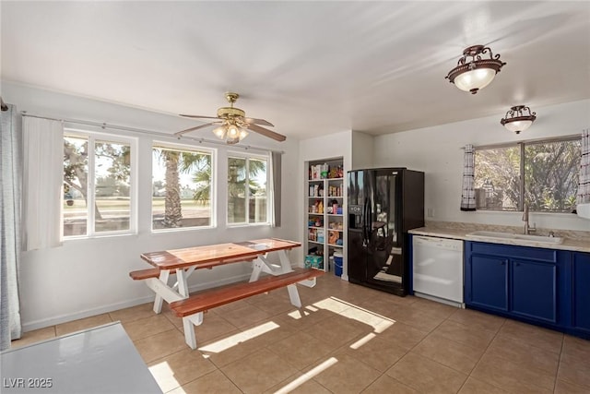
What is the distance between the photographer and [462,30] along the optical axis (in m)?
1.79

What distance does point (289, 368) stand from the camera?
2.14 metres

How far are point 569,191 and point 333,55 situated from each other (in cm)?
323

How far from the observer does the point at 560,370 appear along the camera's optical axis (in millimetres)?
2125

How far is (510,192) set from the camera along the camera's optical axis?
11.7ft

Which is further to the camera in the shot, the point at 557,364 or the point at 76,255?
the point at 76,255

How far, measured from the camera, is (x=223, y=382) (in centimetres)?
198

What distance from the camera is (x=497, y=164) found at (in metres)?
3.68

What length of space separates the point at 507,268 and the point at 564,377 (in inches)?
44.1

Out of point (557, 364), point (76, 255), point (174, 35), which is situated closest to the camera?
point (174, 35)

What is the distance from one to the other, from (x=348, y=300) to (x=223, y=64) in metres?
3.07

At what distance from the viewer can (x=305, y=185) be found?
17.0 ft

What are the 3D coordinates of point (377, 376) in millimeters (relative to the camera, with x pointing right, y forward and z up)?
(626, 2059, -1356)

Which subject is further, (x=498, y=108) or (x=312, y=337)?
(x=498, y=108)

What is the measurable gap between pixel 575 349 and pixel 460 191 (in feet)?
6.77

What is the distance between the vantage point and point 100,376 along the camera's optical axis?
0.83 meters

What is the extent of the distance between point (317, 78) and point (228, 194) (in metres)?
2.38

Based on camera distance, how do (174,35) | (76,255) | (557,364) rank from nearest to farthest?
(174,35)
(557,364)
(76,255)

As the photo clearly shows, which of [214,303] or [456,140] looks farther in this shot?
[456,140]

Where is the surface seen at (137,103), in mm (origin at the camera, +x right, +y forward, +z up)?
(-1847, 3189, 1094)

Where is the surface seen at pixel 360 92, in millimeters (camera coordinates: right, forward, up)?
(688, 2834, 1088)

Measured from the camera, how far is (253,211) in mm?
4656

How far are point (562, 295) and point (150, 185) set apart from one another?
4.67 m
